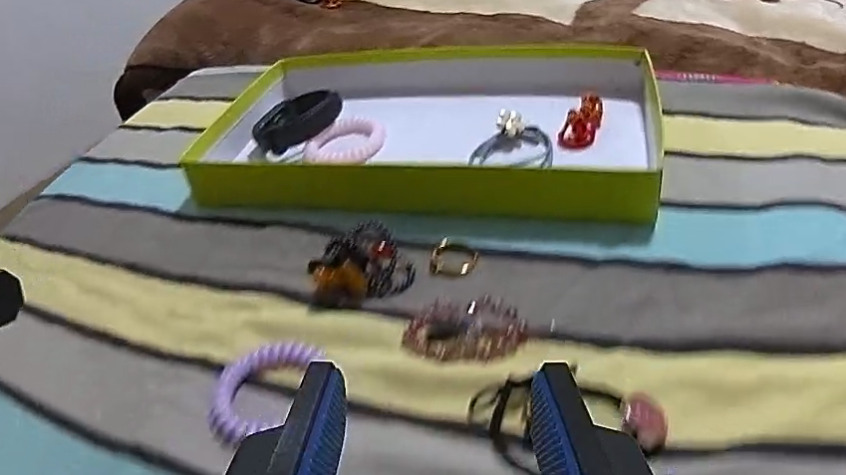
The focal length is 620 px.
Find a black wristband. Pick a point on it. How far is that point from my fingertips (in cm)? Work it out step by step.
Where the fingertips would meet: pixel (438, 397), depth ≈ 12.9 cm
Black wristband: pixel (290, 118), depth ≈ 42.4 cm
Ahead = object depth - fingertip depth = 42.4 - 12.9 = 29.5 cm
Right of the fingertips ≈ -10.2 cm
Down from the fingertips ≈ -11.5 cm
Straight-line distance = √(ahead² + right² + down²) = √(29.5² + (-10.2)² + (-11.5)²) = 33.3 cm
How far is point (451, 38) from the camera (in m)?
0.662
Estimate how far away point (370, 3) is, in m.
0.857
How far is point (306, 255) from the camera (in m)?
0.310
